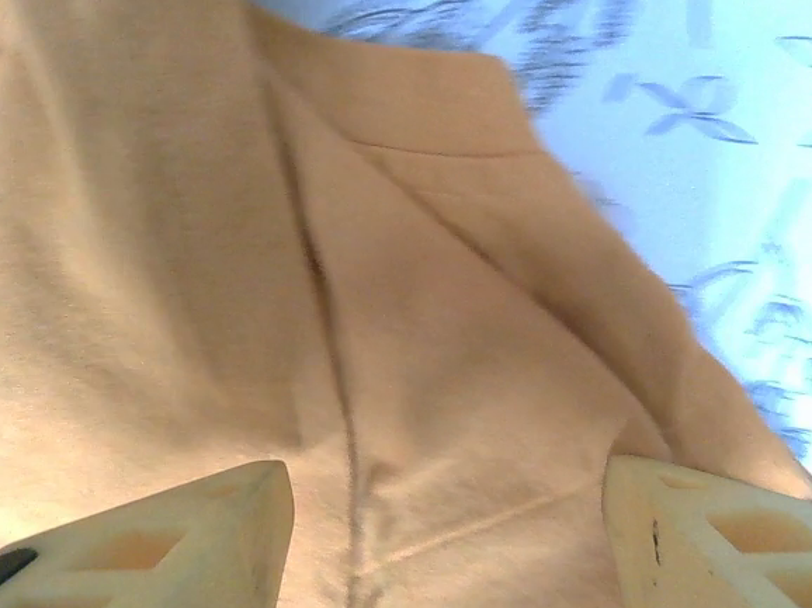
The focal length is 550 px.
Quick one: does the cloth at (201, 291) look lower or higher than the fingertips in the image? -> In the image, the cloth at (201, 291) appears higher than the fingertips.
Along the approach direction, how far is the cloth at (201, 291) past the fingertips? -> 25 mm or so.
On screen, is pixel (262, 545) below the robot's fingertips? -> Yes.
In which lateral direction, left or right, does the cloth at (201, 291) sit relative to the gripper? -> Left, that's it.
